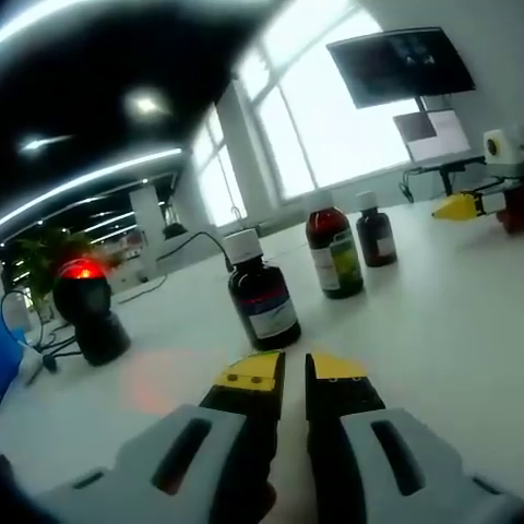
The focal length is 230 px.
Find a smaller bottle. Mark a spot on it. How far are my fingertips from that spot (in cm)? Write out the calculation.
Where the fingertips would meet: pixel (281, 347), depth ≈ 12.4 cm
Smaller bottle: pixel (374, 234), depth ≈ 27.0 cm
Forward = object depth - fingertip depth = 27.0 - 12.4 = 14.6 cm
Right of the fingertips ≈ 11.2 cm
Down from the fingertips ≈ -8.0 cm
Distance = √(forward² + right² + down²) = √(14.6² + 11.2² + (-8.0)²) = 20.1 cm
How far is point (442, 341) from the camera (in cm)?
12.1
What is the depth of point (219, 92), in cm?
219.4
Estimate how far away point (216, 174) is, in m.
2.828
